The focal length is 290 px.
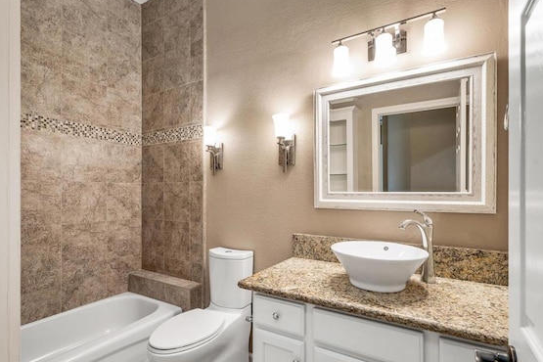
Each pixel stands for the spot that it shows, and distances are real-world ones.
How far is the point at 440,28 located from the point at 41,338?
3.15 m

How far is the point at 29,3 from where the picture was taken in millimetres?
2063

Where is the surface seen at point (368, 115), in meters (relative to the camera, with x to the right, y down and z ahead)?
(0.57, -0.38, 1.70)

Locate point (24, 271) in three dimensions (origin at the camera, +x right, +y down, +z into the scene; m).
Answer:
(-1.73, 0.64, 2.00)

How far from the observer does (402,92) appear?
1.59 metres

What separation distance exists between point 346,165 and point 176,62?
1778mm

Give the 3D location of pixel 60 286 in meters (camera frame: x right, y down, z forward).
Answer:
(-1.63, 0.81, 2.18)

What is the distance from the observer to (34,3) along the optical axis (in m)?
2.09

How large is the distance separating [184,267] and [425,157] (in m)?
2.01

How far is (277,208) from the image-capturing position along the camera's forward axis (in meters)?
1.99

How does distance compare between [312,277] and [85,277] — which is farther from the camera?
[85,277]

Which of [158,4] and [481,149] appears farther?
[158,4]

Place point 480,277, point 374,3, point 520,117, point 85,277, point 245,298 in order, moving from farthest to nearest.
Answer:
point 85,277
point 245,298
point 374,3
point 480,277
point 520,117

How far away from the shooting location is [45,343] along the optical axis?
2.02m

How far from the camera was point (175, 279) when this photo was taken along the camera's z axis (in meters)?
2.45

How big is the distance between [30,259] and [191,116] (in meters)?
1.57

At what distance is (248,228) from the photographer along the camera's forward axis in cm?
211

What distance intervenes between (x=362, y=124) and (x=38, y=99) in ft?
7.52

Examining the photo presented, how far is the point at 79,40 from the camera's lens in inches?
92.2

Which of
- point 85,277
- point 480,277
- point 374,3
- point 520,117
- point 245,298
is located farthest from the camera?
point 85,277

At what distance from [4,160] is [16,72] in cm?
13

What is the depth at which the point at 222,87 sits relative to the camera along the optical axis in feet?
7.44

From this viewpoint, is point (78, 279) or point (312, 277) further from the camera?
point (78, 279)
